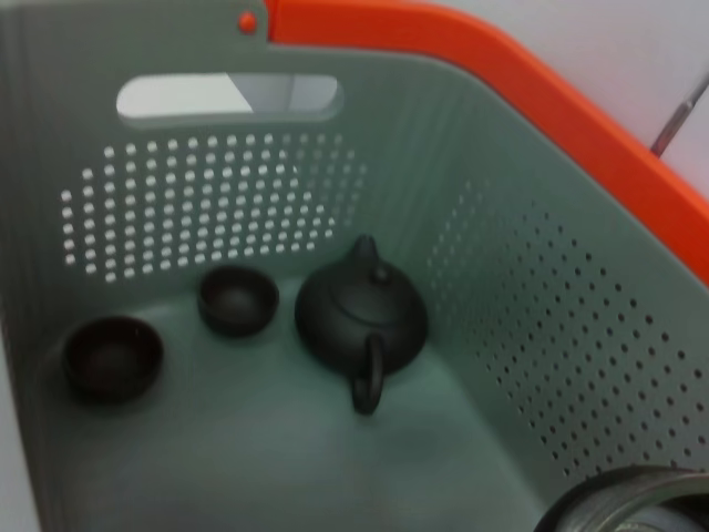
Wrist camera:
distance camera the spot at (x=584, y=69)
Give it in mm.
Roughly 388 mm.
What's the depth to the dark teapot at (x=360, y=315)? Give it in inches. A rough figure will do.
The dark teapot at (x=360, y=315) sits about 16 in away.
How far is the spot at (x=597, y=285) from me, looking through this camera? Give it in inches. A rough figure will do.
The spot at (x=597, y=285) sits about 13 in away.
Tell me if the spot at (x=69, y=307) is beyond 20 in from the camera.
no
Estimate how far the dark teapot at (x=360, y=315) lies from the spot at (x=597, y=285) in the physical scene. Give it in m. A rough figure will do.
Roughly 0.14 m in a straight line.
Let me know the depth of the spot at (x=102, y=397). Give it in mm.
It's about 360 mm away.
